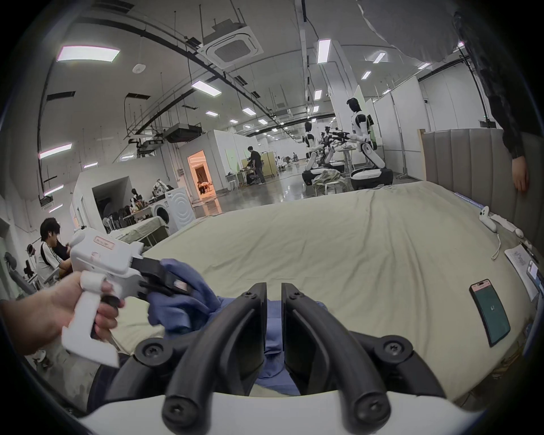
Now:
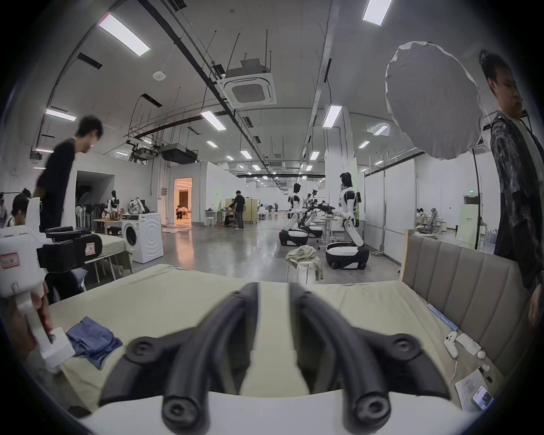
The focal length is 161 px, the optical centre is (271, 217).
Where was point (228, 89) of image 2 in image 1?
[211, 54]
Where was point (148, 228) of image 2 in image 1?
[177, 202]
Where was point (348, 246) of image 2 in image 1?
[371, 169]
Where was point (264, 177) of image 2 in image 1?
[274, 129]
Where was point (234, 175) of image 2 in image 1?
[243, 136]
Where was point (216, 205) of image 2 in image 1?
[234, 168]
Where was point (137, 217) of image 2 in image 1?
[163, 196]
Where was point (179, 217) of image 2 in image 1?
[202, 191]
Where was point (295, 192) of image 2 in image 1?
[307, 131]
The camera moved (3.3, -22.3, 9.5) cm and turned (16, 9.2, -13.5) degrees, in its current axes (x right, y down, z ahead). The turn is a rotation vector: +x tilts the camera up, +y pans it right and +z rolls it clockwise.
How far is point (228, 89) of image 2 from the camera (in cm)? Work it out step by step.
Same point in image 1: (211, 54)
Lens distortion: too large to triangulate
Estimated depth ≈ 240.6 cm
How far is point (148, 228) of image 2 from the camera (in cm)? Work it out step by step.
Same point in image 1: (177, 202)
Lens distortion: too large to triangulate
Estimated depth ≈ 224.3 cm
